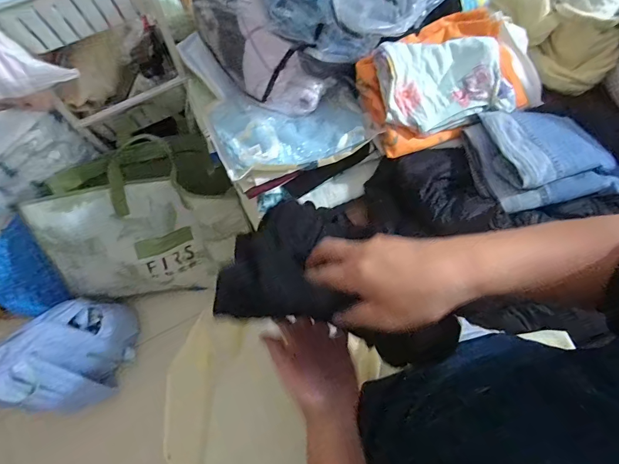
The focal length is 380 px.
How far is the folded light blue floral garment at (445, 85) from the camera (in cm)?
64.5
